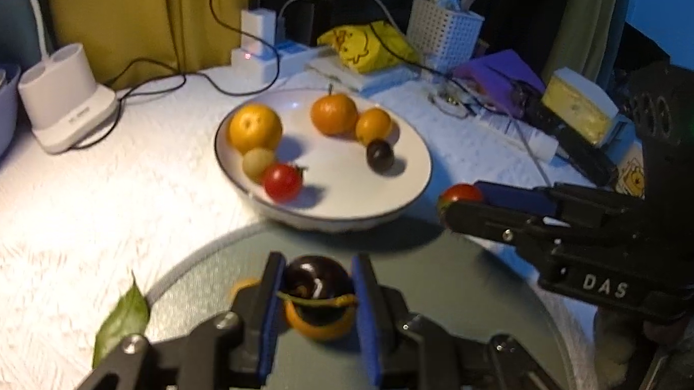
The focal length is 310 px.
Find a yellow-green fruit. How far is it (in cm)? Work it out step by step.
Location: (258, 159)
Endpoints: (247, 176), (266, 149)
Size in the image = √((266 − 247)² + (176 − 149)²) = 33 px
Actual size ≈ 2.5 cm
Distance = focal length × actual size / size in the image = 310 × 2.5 / 33 = 23.5 cm
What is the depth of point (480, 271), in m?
0.205
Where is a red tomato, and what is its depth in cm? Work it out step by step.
Location: (283, 182)
Endpoints: (262, 182), (302, 182)
Size in the image = 302 − 262 = 40 px
Actual size ≈ 2.7 cm
Distance = focal length × actual size / size in the image = 310 × 2.7 / 40 = 20.9 cm
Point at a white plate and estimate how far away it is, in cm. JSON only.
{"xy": [344, 196], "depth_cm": 23.7}
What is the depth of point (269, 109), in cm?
24.0
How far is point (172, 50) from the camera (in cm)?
34.7
